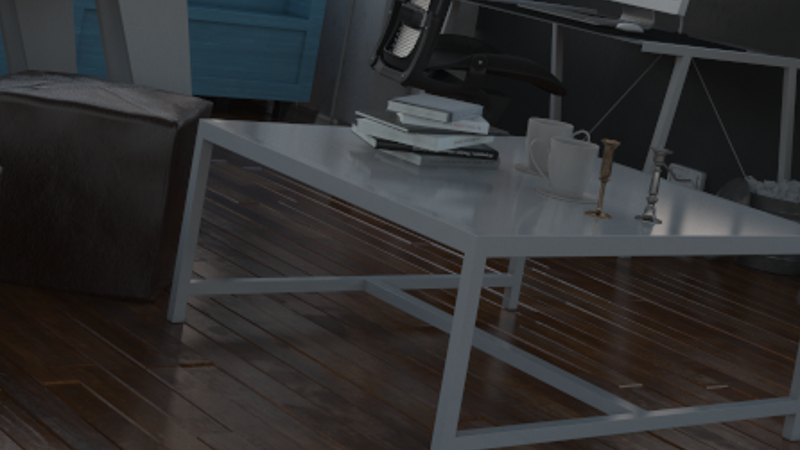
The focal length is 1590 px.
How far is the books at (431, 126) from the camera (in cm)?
344.4
